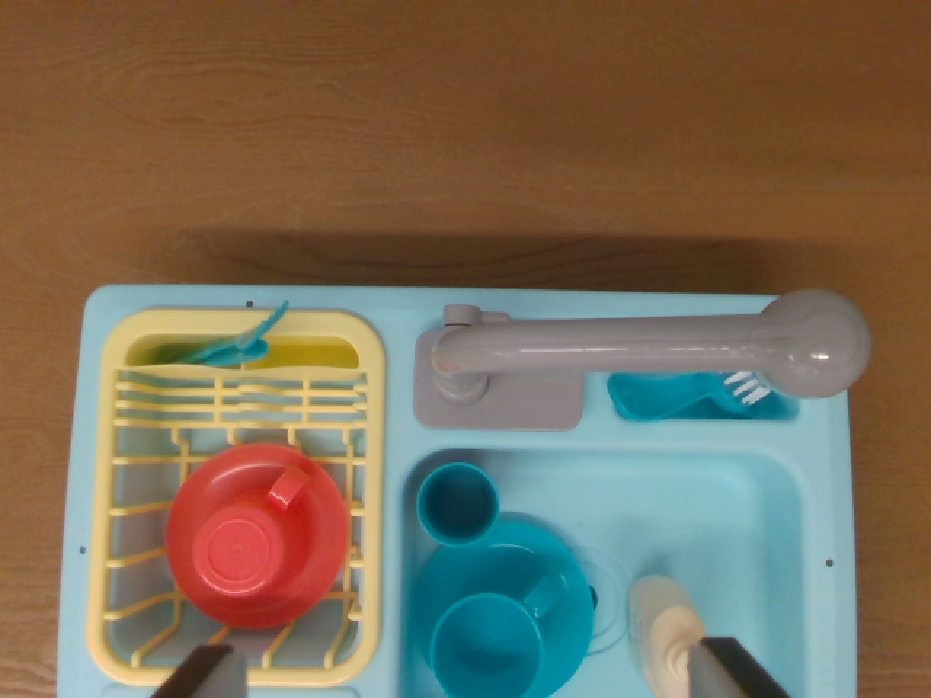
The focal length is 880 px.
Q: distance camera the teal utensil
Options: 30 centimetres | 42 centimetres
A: 42 centimetres
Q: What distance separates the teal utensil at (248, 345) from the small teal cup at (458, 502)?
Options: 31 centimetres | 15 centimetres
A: 15 centimetres
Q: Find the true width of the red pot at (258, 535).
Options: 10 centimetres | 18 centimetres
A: 10 centimetres
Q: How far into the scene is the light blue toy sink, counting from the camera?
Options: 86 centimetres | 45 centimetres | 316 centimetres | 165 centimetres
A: 45 centimetres
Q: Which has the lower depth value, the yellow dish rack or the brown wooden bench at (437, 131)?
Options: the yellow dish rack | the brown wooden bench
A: the yellow dish rack
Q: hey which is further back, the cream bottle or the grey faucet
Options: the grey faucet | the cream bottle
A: the cream bottle
